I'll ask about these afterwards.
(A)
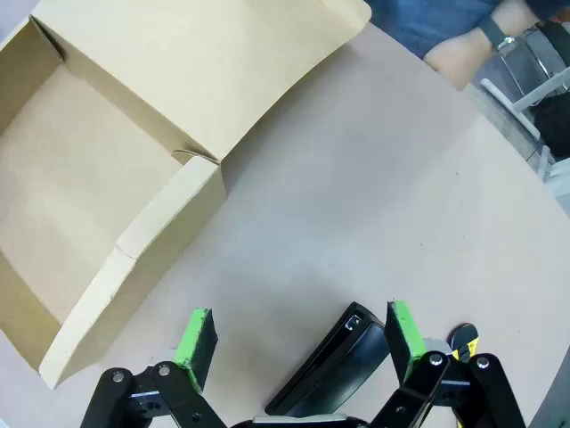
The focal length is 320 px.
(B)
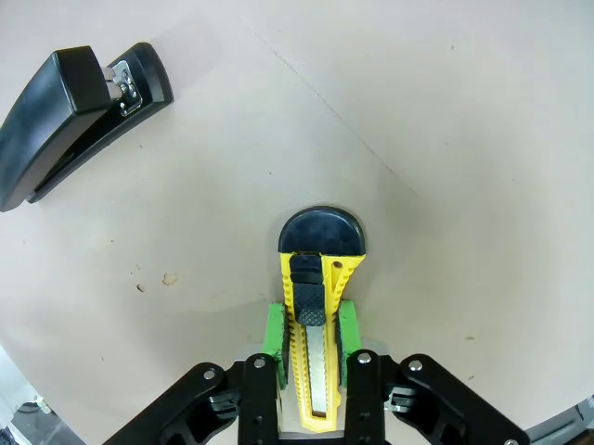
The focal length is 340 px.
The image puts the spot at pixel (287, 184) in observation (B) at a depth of one hundred forty-one millimetres.
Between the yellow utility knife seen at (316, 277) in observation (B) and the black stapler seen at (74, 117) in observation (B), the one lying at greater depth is the yellow utility knife.
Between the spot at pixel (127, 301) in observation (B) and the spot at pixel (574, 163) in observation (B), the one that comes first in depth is the spot at pixel (574, 163) in observation (B).
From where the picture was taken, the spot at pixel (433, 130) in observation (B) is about one hundred twenty-four millimetres away.
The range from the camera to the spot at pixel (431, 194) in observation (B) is one hundred thirty-four millimetres.
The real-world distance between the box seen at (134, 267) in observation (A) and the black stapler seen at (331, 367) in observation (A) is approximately one hundred forty-four millimetres.
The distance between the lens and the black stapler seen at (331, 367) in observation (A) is two hundred five millimetres.
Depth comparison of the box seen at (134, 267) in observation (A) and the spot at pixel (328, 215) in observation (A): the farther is the spot at pixel (328, 215) in observation (A).
